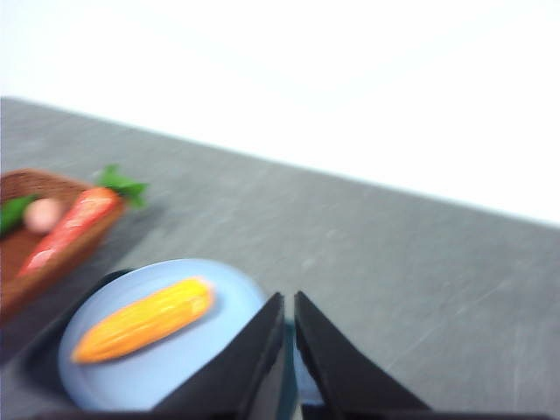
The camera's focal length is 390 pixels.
<question>Give the pixel coordinates of the corn. Answer "unknown" if you can't see it.</question>
<answer>(144, 319)</answer>
<question>How far away does the surface at (363, 394) sit from the point where this was shot, in inches? Leave out the unit.</question>
<answer>2.7</answer>
<question>Please report the distance between the lens and the surface at (367, 391). [inches] Leave out the unit.</question>
<answer>2.7</answer>
<question>Can you see a plate? Yes or no?</question>
<answer>Yes</answer>
